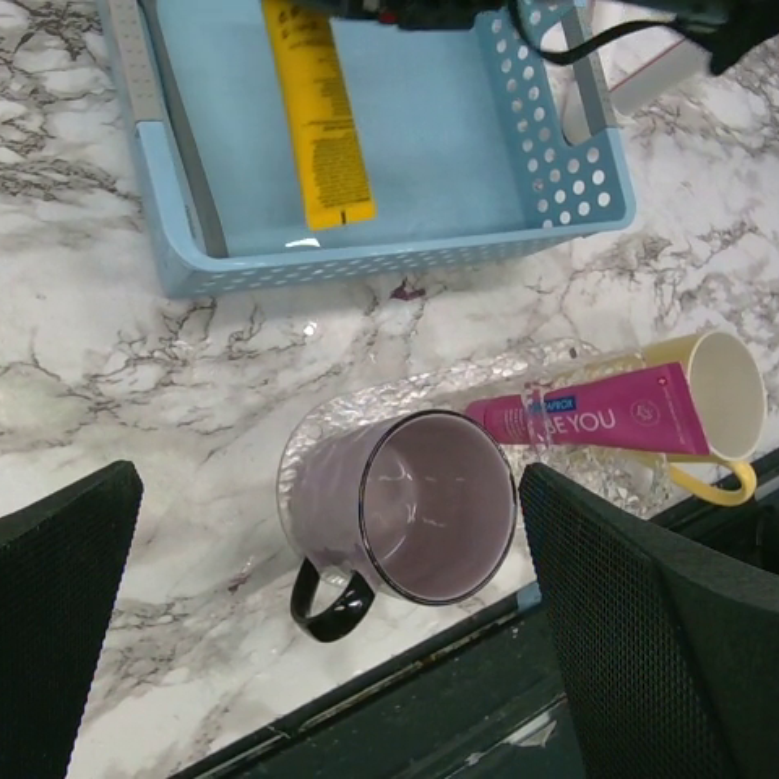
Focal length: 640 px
Prompt: If the column index for the yellow toothpaste were accidentally copied from the pink tube, would it be too small or too large, with columns numbered left to right?
(1) too large
(2) too small
Response: 1

Prompt: As seen from the camera, a string stretched from the pink tube to the gripper would run in which direction, left or right?
(1) left
(2) right
Response: 1

Prompt: Would the pink tube have a bigger row number than the yellow toothpaste in an image array where row 0 is the top?
(1) no
(2) yes
Response: 2

